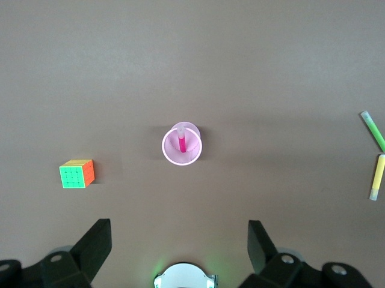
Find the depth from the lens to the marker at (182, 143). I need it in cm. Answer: around 56.8 cm
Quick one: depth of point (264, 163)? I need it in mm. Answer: around 632 mm
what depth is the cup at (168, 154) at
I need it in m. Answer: around 0.544 m
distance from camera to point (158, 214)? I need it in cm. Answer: around 67.7 cm
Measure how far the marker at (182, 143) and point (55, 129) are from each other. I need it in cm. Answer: around 34.9 cm
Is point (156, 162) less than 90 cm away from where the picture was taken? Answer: yep
